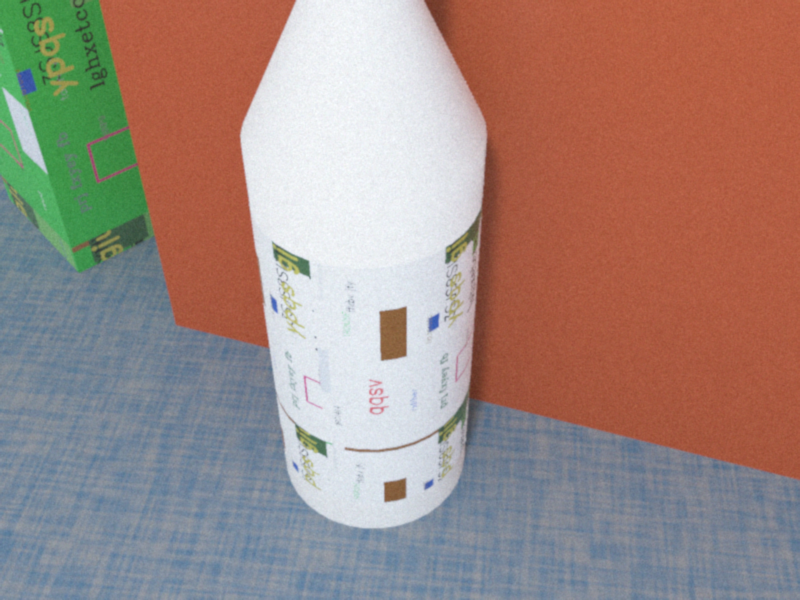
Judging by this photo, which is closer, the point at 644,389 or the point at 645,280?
the point at 645,280

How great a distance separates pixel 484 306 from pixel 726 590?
0.395 feet

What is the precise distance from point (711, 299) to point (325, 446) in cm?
12.8

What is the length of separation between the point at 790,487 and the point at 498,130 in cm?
16.7

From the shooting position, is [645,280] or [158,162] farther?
[158,162]

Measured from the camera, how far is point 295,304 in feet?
0.867

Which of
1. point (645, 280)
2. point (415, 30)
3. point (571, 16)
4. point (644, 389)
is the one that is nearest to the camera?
point (415, 30)

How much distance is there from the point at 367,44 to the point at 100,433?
0.666 feet

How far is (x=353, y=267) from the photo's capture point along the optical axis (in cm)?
24.7

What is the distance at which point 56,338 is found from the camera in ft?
1.292

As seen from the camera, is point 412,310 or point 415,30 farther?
point 412,310

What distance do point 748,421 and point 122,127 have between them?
0.263 meters

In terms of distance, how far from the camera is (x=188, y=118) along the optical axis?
1.050ft

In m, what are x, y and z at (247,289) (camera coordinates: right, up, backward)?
(-0.058, 0.004, -0.369)

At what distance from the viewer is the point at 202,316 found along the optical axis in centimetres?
38.9

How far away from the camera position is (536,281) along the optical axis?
1.049 feet

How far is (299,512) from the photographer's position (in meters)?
0.335

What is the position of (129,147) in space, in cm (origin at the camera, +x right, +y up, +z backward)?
(-11.1, 6.3, -40.3)

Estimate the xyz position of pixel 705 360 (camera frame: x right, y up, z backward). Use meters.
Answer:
(0.100, -0.020, -0.320)

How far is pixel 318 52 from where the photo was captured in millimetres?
223

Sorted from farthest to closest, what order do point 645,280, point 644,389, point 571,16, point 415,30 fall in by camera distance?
point 644,389 → point 645,280 → point 571,16 → point 415,30

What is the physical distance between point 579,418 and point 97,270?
214 mm

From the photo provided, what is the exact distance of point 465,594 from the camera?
0.313 m
